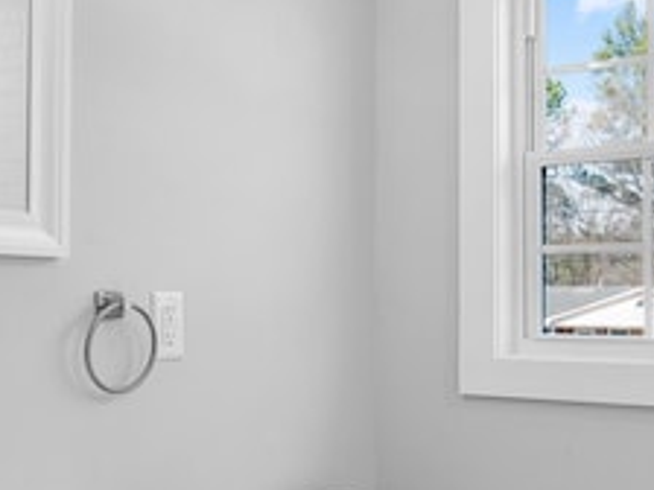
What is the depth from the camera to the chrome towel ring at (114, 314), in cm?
147.3
